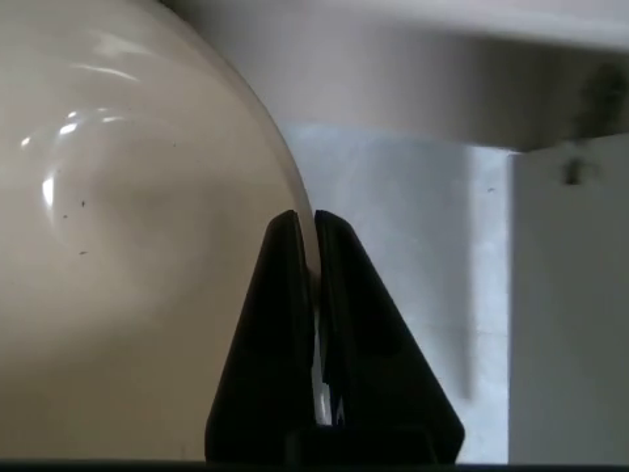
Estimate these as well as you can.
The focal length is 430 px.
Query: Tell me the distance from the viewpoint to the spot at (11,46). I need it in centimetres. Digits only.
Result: 13.1
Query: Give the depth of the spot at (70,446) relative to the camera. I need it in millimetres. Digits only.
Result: 143
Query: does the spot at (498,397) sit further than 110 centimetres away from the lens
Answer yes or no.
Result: No
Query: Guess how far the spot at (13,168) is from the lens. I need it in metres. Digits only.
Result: 0.154
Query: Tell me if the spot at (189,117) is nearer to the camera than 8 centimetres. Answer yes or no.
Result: No
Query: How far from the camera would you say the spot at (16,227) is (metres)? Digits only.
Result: 0.157
